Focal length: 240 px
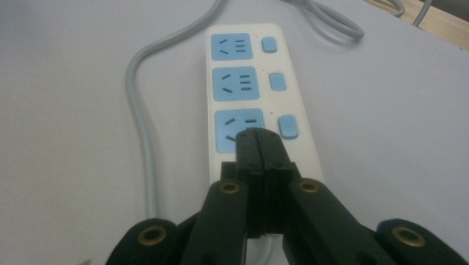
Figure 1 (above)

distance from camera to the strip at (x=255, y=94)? 0.179 m
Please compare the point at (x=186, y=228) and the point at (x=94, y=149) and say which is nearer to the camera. the point at (x=186, y=228)
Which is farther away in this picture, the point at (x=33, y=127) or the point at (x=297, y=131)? the point at (x=33, y=127)
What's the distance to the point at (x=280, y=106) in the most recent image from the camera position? 0.174 m
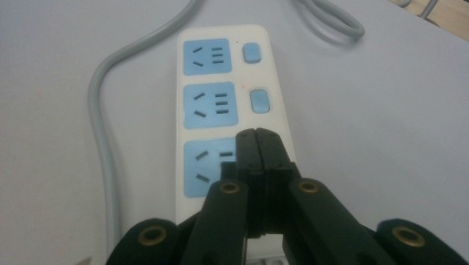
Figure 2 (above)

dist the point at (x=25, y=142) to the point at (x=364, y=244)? 0.221 m
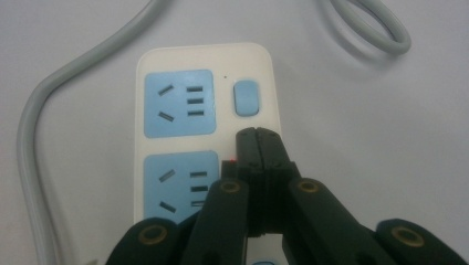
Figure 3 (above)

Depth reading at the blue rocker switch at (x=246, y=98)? 0.117 m
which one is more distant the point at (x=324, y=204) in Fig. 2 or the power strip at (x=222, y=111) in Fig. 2 the power strip at (x=222, y=111) in Fig. 2
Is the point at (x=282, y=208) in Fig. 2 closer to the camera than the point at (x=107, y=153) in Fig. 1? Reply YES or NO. YES
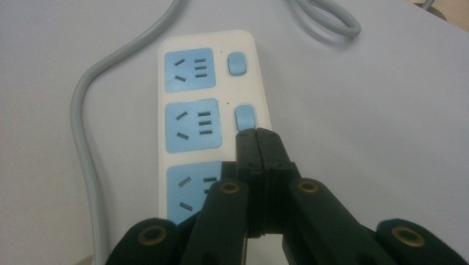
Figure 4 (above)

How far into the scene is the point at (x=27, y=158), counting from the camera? 0.174 m
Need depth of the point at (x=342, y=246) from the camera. 0.050 m
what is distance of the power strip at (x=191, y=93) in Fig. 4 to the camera 0.157 m
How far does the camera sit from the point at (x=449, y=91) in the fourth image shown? 0.187 m
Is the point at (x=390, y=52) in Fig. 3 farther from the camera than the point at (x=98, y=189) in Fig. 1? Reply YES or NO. NO
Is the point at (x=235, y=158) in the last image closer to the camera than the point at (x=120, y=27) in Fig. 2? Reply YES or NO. YES
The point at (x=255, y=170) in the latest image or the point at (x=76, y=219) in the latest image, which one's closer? the point at (x=255, y=170) in the latest image
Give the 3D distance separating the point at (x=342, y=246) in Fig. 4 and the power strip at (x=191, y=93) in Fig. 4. 0.129 m
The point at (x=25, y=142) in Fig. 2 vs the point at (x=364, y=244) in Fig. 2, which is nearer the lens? the point at (x=364, y=244) in Fig. 2
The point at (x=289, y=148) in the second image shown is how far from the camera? 0.140 m
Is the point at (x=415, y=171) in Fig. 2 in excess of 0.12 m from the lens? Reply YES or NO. YES
